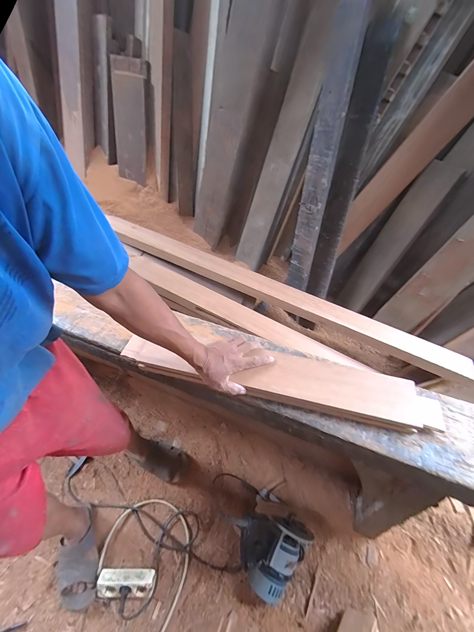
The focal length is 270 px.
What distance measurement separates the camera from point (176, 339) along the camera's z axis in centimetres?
51.7

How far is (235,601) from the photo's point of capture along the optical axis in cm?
79.5

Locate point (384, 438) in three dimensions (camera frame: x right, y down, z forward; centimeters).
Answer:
(29.5, 24.5, 54.9)

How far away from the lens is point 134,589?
78.3 centimetres

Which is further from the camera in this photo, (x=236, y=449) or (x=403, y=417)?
(x=236, y=449)

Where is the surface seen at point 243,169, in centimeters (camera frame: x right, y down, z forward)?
(2.3, -51.3, 96.5)

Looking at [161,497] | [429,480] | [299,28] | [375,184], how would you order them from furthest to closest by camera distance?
[375,184]
[161,497]
[299,28]
[429,480]

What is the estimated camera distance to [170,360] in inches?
24.40

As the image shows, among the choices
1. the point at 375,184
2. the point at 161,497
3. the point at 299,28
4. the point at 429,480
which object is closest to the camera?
the point at 429,480

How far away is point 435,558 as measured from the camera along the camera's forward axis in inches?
32.27

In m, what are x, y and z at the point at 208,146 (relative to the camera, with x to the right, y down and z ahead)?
(-0.103, -0.617, 1.000)

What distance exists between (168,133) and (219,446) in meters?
1.224

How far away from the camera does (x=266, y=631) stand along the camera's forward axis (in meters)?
0.740

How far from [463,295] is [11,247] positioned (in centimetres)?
112.5

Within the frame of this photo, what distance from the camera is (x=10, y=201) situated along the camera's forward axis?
0.767 ft

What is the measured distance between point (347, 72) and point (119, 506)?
57.51 inches

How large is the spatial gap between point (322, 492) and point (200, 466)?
0.449 metres

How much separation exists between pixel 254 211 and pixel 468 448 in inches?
35.58

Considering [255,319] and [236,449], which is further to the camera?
[236,449]

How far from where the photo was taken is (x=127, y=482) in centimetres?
101.8

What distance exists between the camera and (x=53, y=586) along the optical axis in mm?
811

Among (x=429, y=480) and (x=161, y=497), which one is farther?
(x=161, y=497)

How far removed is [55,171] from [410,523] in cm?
121.8
